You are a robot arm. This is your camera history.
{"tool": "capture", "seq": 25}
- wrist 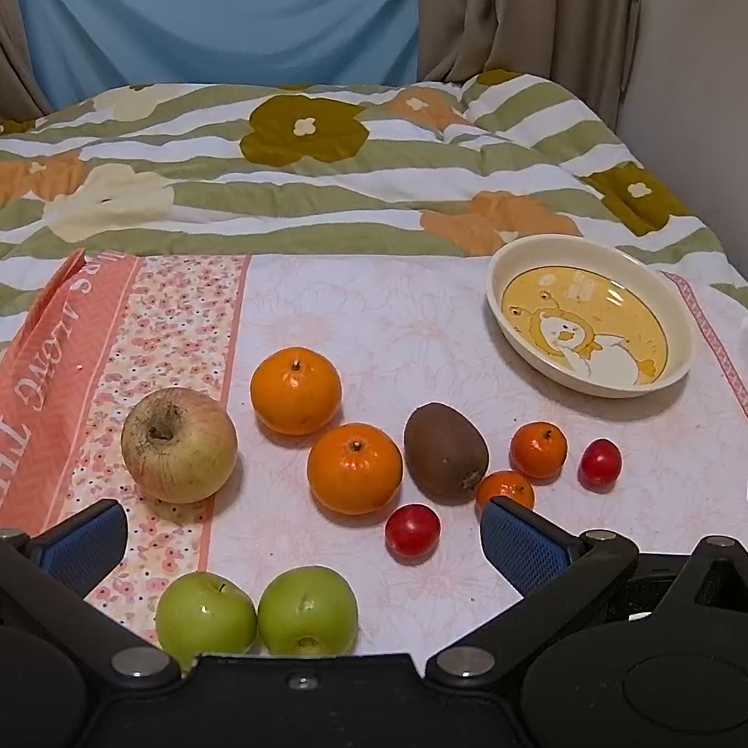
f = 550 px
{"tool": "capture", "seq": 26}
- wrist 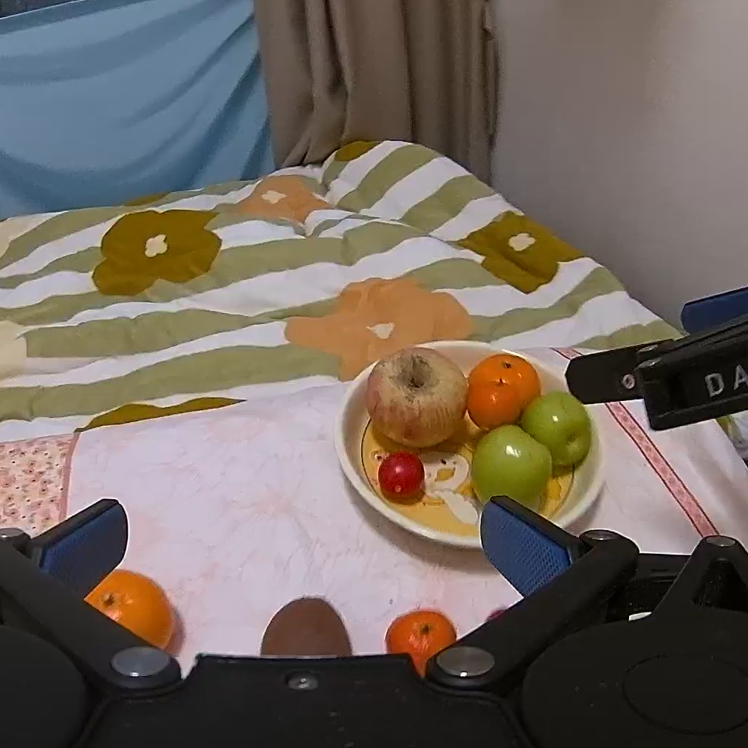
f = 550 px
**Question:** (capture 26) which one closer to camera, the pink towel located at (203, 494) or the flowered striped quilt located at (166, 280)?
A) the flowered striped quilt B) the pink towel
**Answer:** B)

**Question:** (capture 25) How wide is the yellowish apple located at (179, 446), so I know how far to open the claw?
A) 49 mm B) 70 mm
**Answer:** B)

